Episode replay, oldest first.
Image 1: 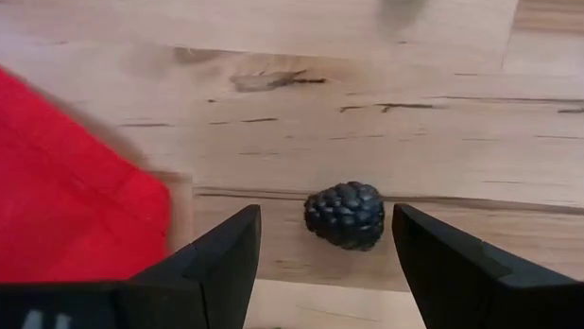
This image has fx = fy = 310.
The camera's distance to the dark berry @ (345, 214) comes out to 0.105 m.
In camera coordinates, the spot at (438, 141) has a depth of 0.104 m.
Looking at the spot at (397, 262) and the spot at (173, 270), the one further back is the spot at (397, 262).
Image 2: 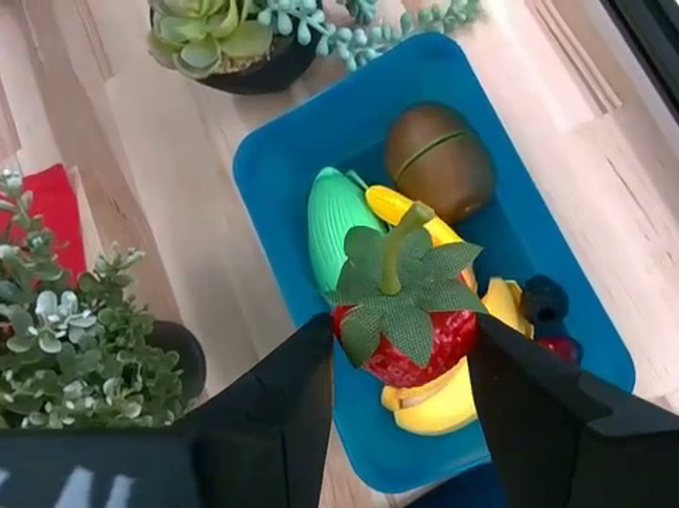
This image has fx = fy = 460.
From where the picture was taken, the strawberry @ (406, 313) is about 0.093 m away.
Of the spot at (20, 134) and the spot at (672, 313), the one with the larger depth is the spot at (20, 134).
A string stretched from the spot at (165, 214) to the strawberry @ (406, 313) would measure 0.277 m.
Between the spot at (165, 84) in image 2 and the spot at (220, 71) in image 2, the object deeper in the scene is the spot at (165, 84) in image 2.
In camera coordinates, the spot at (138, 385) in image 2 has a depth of 0.173 m.
